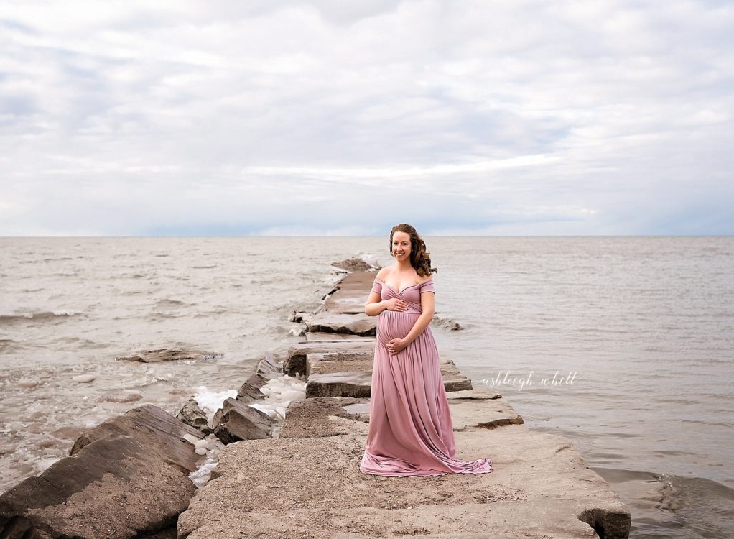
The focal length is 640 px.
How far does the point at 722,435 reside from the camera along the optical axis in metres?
6.77

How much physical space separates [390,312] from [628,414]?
4.39 meters

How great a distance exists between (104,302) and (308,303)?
6.72 m

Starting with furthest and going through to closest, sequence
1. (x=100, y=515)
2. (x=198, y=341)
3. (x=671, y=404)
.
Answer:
(x=198, y=341)
(x=671, y=404)
(x=100, y=515)

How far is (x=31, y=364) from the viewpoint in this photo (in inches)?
433

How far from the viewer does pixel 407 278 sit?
453 cm

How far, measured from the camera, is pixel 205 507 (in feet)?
12.3

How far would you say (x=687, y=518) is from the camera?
189 inches

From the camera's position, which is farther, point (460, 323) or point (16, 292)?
point (16, 292)

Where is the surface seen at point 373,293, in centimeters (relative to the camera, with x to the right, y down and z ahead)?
(4, 17, 464)

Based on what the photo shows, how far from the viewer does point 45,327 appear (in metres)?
15.5

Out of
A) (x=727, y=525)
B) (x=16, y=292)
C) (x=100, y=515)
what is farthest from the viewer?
(x=16, y=292)

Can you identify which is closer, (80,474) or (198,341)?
(80,474)

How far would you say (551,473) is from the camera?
4.19 meters

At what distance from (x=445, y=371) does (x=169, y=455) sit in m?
3.45

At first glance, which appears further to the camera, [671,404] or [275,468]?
[671,404]

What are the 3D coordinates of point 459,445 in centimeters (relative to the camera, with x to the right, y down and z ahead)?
(71, 135, 496)

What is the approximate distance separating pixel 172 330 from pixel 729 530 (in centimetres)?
1263

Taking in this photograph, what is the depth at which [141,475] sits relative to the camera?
14.0 ft

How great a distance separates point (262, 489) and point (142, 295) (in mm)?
20559

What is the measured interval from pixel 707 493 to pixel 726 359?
6104 millimetres

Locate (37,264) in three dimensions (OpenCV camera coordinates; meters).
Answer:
(-23.32, -0.38, 45.53)

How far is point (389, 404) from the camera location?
4411 mm
